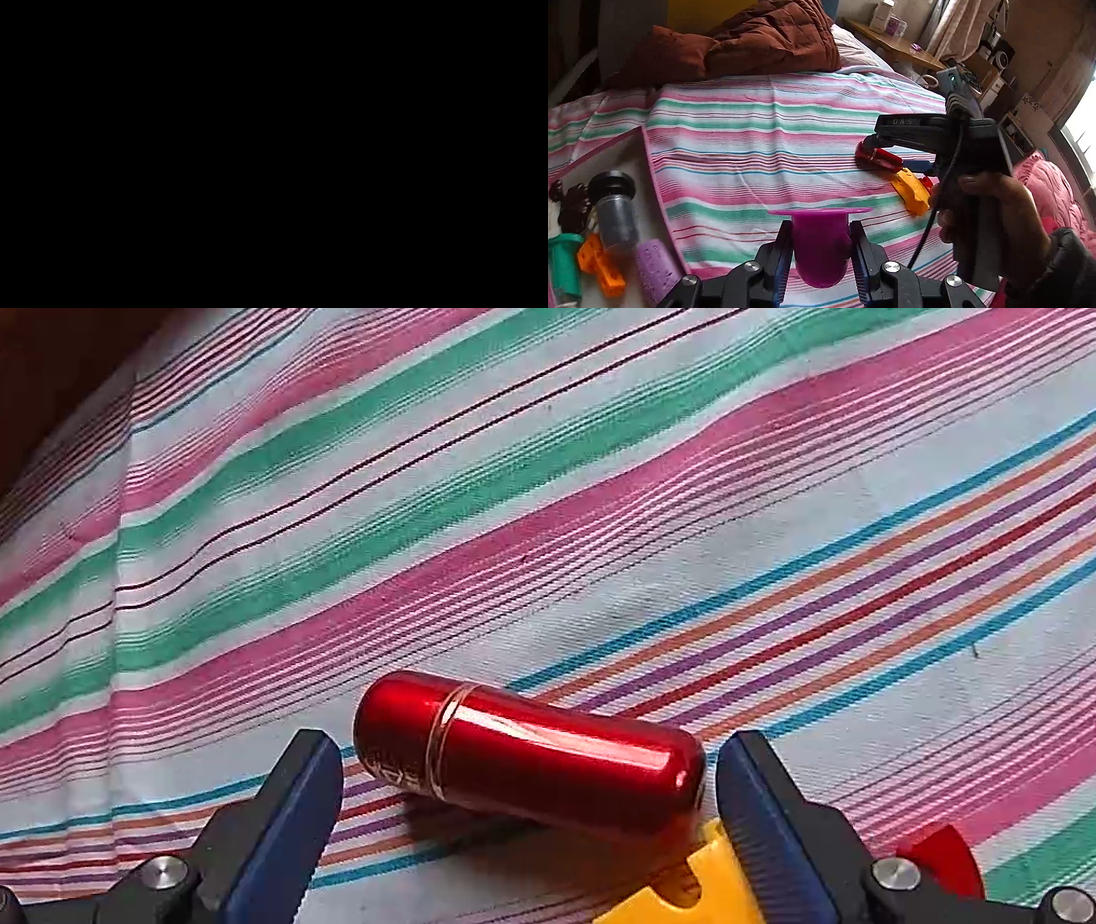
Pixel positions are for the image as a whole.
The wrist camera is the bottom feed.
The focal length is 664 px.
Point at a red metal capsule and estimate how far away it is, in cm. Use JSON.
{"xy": [531, 766], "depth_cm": 11.7}
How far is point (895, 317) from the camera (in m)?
0.141
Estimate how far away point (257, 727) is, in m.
0.167
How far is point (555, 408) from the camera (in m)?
0.167
